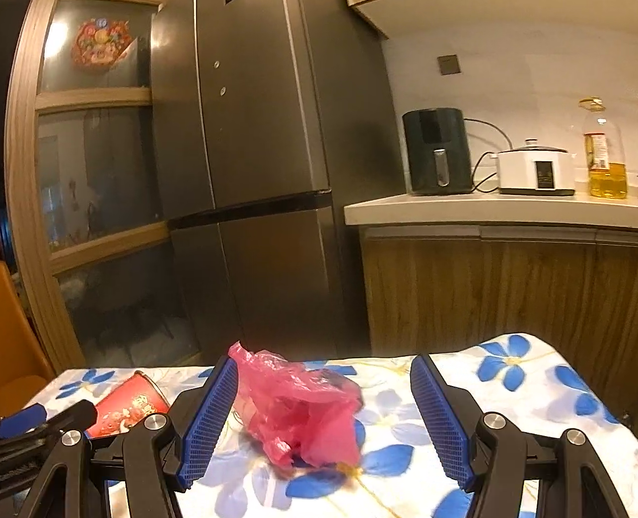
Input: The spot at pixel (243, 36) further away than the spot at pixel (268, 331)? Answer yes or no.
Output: No
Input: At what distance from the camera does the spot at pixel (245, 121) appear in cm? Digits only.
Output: 74.6
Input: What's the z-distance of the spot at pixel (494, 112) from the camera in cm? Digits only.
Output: 96.0
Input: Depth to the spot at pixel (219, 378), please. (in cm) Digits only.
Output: 9.9
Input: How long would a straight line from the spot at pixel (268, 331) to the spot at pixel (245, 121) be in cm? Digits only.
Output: 60.9
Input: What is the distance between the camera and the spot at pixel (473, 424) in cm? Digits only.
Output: 7.0
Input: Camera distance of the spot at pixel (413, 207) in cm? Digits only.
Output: 70.2
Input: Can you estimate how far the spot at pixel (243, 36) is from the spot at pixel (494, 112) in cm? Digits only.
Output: 93.3
